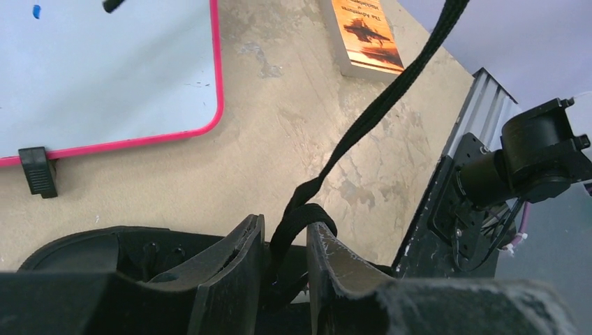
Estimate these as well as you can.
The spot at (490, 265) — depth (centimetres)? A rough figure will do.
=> 38 cm.
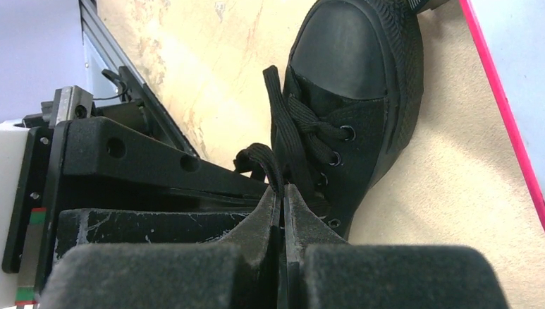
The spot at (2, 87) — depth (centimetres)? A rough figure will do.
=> 59 cm.
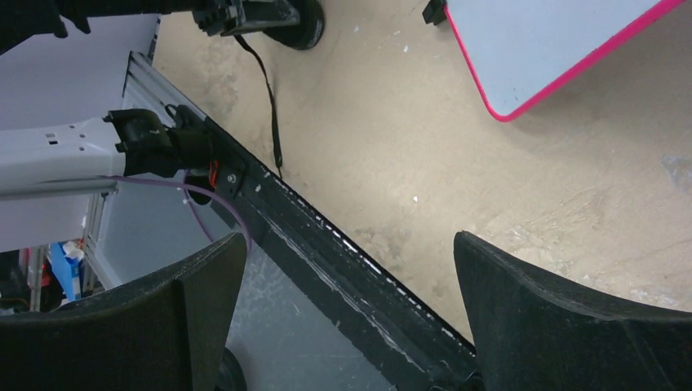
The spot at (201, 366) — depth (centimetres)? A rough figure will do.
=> 10 cm.
